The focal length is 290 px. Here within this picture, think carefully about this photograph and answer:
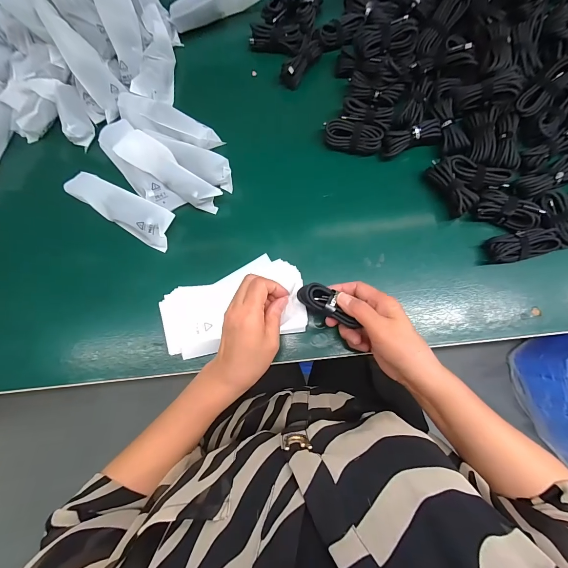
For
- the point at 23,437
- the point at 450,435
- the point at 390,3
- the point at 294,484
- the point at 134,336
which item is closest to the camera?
the point at 294,484

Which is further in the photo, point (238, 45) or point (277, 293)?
point (238, 45)

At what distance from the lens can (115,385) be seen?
1.652 metres

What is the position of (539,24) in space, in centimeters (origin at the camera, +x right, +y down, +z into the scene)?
(33.4, -33.9, 38.2)

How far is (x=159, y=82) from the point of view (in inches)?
16.95

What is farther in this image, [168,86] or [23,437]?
[23,437]

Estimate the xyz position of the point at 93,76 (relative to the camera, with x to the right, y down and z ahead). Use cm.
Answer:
(-26.8, -29.2, 41.3)

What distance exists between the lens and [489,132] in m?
0.382

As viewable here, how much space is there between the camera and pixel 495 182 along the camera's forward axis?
373 mm

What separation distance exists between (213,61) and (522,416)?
1415mm

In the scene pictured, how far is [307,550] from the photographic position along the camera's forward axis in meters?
0.171

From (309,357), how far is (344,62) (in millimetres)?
422

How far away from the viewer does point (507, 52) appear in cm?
37.3

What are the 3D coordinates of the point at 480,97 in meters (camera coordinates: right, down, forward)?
(0.256, -0.243, 0.382)

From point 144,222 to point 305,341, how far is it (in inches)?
10.31

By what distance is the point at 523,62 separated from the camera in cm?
37.1

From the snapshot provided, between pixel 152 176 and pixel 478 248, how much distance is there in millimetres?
448

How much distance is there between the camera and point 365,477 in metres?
0.210

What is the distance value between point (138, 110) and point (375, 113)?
0.335 meters

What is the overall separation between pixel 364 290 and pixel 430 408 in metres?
0.141

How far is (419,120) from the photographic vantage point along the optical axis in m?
0.398

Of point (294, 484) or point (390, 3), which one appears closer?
point (294, 484)

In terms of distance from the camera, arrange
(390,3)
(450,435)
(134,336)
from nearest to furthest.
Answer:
(450,435)
(134,336)
(390,3)
